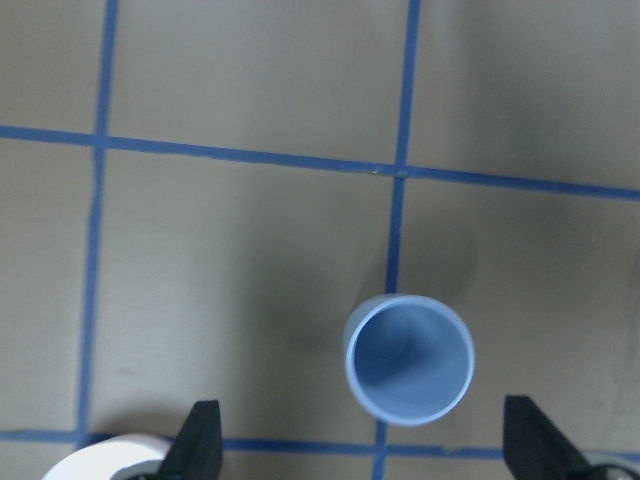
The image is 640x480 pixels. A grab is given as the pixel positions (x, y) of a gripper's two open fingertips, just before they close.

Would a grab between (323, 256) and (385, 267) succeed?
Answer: No

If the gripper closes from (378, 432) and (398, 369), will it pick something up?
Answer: Yes

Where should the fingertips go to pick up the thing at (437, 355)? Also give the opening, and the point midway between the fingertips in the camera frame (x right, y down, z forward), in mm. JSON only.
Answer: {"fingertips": [[342, 366], [414, 288]], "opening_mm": 90, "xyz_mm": [46, 74, 390]}

